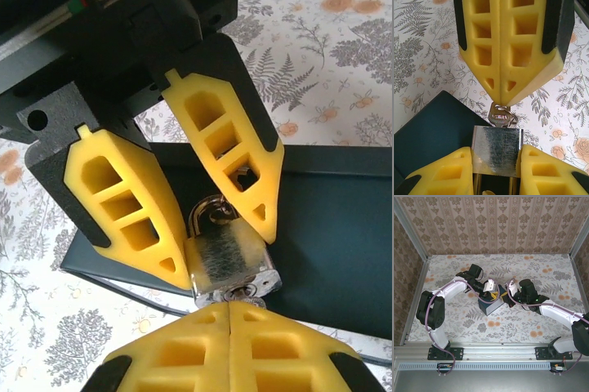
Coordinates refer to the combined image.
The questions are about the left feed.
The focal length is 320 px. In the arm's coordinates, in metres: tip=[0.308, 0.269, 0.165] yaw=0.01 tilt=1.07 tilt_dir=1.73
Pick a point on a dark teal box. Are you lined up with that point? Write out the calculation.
Dark teal box: pixel (353, 245)
Spot straight below the gripper: (287, 372)
Error right in the image ~ 0.042 m
Error up in the image ~ 0.027 m
Image right, in the arm's axes = (cos(yaw), sin(yaw)) = (cos(0.01), sin(0.01)) = (1.000, 0.010)
Image up, in the arm's axes = (-sin(yaw), cos(yaw)) = (-0.010, 1.000)
Move = error right * image right + error up * image up = 0.042 * (1.000, 0.010) + 0.027 * (-0.010, 1.000) = (0.042, 0.027) m
Target = tip + move = (0.308, 0.269) + (0.042, 0.027) = (0.350, 0.296) m
Distance to move = sqrt(0.042**2 + 0.027**2) = 0.050 m
Lined up (within 0.02 m)? 0.050 >= 0.02, so no
